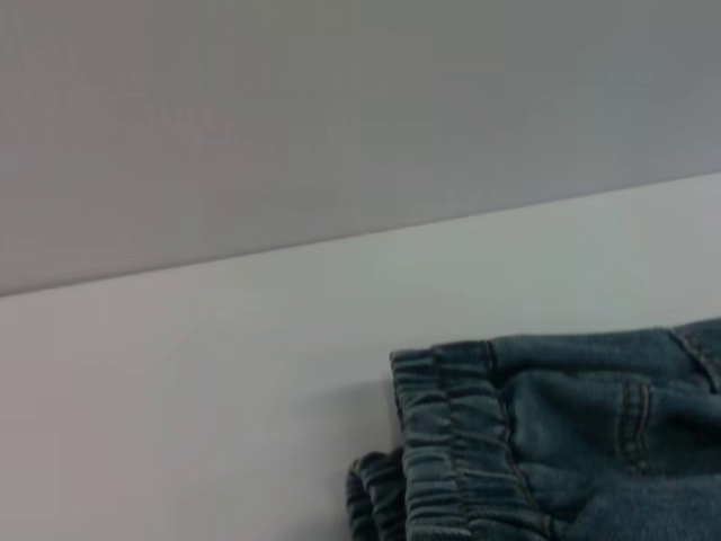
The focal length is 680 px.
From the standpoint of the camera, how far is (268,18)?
283 mm

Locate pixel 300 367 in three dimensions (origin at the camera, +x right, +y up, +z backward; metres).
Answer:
(-0.023, -0.042, -0.303)

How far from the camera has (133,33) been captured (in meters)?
0.273

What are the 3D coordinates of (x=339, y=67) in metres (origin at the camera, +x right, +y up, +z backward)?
(-0.006, 0.092, -0.306)

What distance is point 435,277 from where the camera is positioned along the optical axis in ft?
1.126

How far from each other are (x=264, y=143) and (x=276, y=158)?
0.035 feet

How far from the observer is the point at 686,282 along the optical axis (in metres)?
0.342

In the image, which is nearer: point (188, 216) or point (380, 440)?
point (380, 440)

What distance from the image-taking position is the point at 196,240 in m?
0.348

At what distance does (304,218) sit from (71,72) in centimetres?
12.9

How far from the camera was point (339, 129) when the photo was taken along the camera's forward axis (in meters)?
0.327

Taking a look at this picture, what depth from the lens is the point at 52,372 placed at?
0.999 ft

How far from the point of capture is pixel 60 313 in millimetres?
331

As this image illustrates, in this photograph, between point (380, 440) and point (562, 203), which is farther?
point (562, 203)

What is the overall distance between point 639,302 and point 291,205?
17.6 centimetres

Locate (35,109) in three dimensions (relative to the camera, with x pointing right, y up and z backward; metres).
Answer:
(-0.130, 0.067, -0.284)

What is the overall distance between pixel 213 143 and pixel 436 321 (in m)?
0.132

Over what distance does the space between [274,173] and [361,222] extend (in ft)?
0.190

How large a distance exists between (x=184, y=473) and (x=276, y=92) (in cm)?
16.6

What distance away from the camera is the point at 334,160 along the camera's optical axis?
338mm
